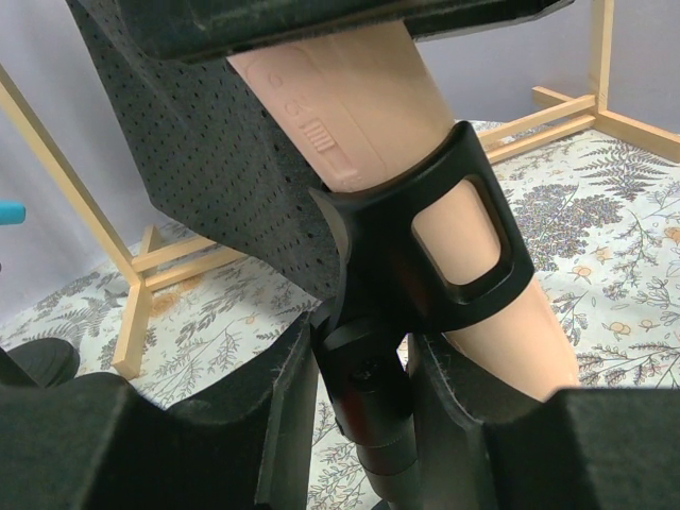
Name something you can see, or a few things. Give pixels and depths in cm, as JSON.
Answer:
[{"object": "peach-pink mic", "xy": [346, 96], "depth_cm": 8.7}, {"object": "black stand", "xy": [378, 250], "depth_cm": 10.1}]

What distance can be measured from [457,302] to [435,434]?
3.0 centimetres

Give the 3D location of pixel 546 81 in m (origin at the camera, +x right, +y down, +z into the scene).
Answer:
(0.306, -0.257, 0.652)

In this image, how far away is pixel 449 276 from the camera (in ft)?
0.348

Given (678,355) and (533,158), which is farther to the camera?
(533,158)

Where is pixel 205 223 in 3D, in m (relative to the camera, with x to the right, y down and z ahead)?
(-0.147, -0.034, 0.516)

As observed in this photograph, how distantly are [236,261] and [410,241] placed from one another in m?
0.460

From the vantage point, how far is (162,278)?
1.724 ft

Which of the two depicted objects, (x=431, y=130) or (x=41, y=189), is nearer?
(x=431, y=130)

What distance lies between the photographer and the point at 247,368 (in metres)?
0.098

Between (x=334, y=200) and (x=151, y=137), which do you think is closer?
(x=334, y=200)

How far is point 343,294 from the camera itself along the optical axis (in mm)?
117

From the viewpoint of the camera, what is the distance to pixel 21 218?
1.414ft

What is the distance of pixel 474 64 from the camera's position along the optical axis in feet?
2.341

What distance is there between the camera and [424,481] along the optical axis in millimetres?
116

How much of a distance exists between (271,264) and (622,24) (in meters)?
0.521

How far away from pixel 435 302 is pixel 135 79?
50.0 cm

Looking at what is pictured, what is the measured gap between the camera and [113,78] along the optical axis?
53.6 cm
